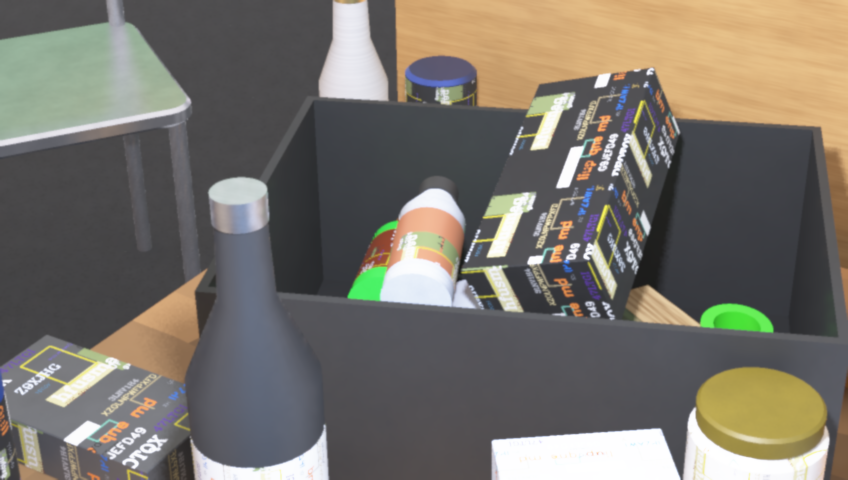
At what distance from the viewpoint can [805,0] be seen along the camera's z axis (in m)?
1.24

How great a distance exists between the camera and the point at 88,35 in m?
2.60

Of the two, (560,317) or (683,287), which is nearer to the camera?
(560,317)

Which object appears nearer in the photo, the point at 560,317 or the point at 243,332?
the point at 243,332

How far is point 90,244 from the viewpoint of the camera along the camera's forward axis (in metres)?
2.89

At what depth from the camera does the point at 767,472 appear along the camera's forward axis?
826mm

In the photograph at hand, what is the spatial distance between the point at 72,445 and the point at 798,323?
538mm

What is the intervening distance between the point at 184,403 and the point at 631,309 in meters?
0.33

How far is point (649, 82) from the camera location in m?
1.05

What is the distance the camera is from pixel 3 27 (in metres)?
3.88

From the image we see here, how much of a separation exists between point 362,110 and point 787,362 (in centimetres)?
43.4

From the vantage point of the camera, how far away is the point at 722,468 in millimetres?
836

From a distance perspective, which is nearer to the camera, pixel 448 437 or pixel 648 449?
pixel 648 449

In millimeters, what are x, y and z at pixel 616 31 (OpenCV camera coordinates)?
(174, -189, 1345)

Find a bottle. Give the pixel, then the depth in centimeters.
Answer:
[252, 359], 78.9 centimeters

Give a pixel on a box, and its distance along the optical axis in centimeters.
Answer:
[575, 198], 98.1 centimeters

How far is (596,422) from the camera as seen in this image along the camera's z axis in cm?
93.0

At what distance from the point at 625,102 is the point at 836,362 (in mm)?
254

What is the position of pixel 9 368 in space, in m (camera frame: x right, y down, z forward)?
(-0.304, 0.094, 1.090)
